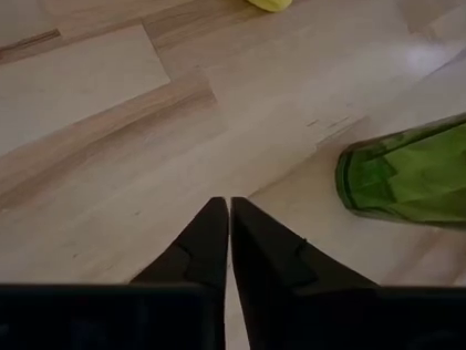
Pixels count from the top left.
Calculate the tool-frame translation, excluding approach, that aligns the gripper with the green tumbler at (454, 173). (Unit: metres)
It's 0.138 metres right and 0.025 metres down.

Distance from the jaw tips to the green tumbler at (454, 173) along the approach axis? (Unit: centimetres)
9.3 centimetres more.

